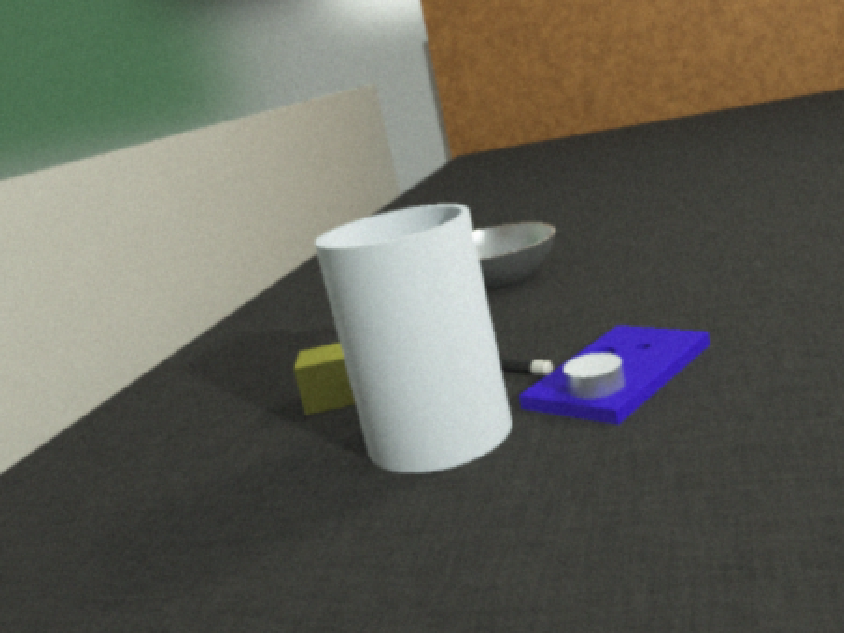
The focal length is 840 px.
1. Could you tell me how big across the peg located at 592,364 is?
Around 1.2 in.
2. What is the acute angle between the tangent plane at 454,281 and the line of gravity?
Around 0 deg.
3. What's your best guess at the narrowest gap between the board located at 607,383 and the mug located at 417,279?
Around 0.3 in.
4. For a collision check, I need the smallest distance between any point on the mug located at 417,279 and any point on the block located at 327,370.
Around 1.7 in.
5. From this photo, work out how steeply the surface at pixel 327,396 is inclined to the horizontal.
Around 90 deg.
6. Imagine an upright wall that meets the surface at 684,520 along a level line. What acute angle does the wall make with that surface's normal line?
Around 0 deg.
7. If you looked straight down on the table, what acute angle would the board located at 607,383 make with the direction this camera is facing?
Around 47 deg.
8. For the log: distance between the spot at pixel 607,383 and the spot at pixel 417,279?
Around 4.6 in.
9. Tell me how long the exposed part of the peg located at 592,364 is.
Around 0.5 in.
